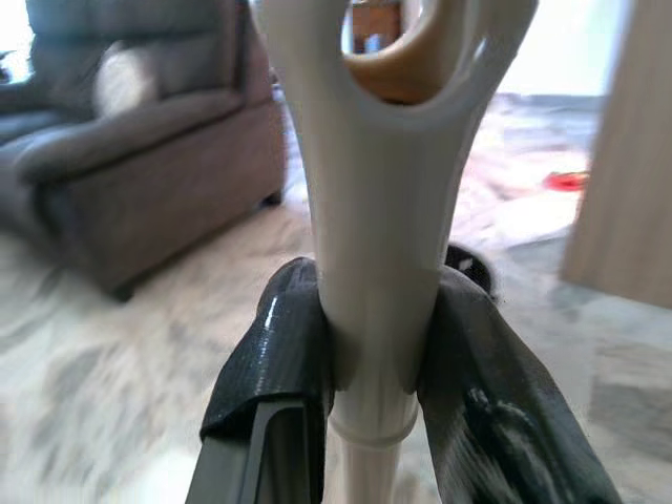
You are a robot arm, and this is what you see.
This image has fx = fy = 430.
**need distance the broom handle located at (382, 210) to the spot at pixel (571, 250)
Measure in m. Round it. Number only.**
1.25

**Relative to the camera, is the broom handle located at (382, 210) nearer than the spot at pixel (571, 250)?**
yes

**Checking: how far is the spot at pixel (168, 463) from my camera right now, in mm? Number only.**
857

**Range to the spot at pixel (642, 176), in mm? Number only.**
960

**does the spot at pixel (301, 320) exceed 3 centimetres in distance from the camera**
yes

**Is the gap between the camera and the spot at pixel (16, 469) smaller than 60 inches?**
yes

